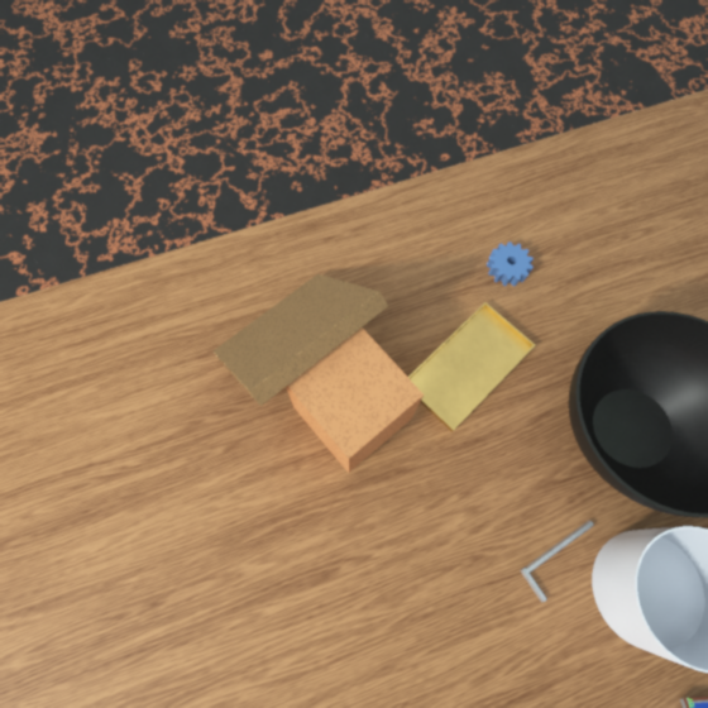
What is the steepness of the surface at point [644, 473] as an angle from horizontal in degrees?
40
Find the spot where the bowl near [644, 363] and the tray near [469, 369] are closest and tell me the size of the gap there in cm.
5.5
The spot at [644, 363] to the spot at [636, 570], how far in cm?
21.0
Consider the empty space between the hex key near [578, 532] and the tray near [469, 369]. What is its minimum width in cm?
13.7
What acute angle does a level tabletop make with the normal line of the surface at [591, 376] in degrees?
39
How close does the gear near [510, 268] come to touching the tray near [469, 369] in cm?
3.4
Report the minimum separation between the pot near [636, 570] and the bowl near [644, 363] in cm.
0.8
